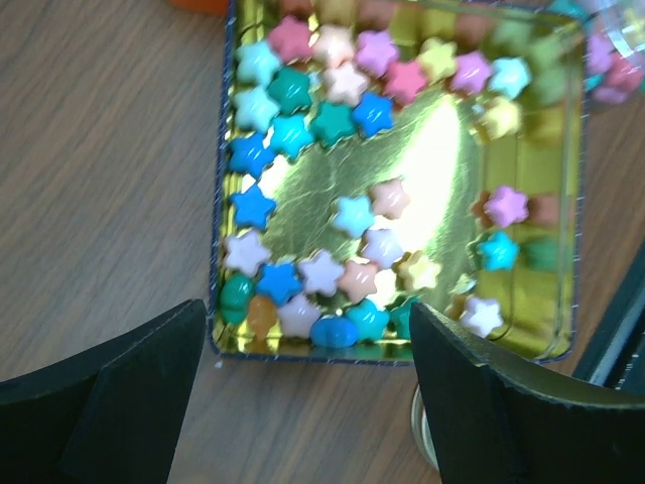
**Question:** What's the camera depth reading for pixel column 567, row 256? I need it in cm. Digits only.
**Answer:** 19.6

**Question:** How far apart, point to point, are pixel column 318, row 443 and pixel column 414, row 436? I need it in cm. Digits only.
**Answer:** 5.7

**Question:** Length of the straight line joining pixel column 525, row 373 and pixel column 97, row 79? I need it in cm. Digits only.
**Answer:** 23.0

